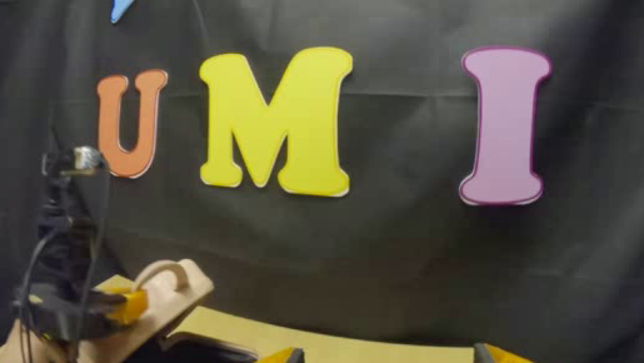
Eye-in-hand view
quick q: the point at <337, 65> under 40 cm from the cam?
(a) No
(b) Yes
a
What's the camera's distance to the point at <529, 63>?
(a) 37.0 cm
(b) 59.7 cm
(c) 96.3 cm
b
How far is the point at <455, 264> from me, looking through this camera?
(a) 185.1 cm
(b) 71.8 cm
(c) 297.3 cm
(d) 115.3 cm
b
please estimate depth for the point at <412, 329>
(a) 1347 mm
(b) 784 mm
b
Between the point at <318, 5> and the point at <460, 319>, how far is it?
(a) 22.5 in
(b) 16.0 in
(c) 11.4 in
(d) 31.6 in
d
